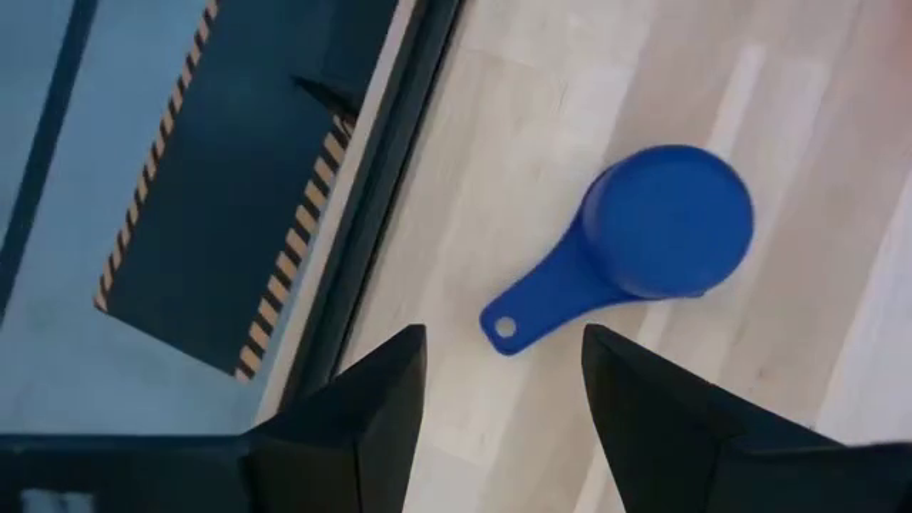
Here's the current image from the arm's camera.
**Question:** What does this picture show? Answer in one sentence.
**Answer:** Two black gripper fingers are open near a blue, cup-like object with a handle on a light wooden surface.

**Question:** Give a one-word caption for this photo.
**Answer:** Gripper

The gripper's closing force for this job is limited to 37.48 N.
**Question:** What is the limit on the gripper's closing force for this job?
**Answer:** The closing force is limited to 37.48 N.

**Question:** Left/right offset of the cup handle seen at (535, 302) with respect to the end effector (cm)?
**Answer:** right by 3.0

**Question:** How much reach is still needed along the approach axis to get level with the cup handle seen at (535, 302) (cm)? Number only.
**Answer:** 13.0

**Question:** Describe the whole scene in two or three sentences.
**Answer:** A round blue object with a flat handle, like an upside-down measuring cup, lies on a pale wooden surface. Two black gripper fingers reach in from the bottom edge. On the left is a light blue area with a dark panel bordered by black and tan diagonal stripes.

